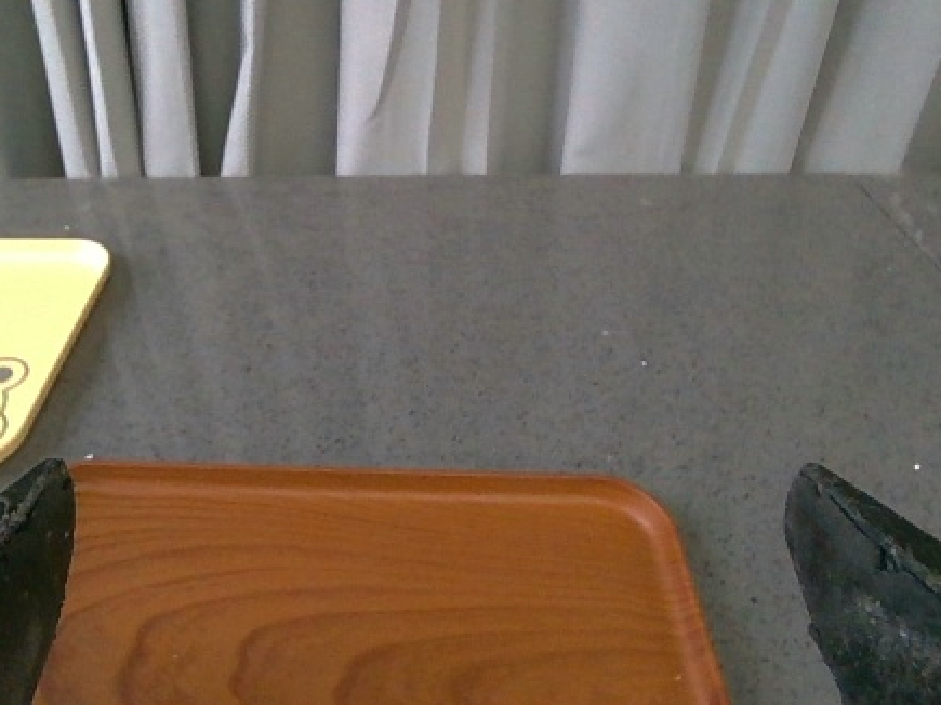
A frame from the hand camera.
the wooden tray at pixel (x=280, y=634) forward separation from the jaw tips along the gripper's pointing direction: 6.2 in
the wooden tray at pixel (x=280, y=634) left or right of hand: Left
